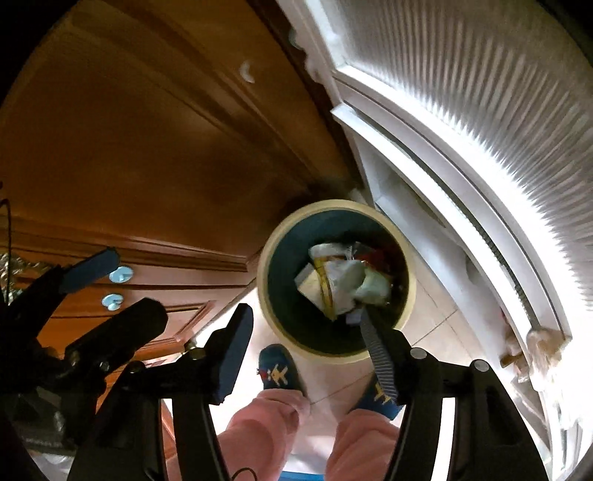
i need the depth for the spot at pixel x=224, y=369 Around 0.067 metres.
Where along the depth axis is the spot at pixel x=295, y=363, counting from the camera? Maybe 0.555 metres.
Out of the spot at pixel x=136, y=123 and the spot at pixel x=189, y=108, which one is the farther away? That would be the spot at pixel x=189, y=108.
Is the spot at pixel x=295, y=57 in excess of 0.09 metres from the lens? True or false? true
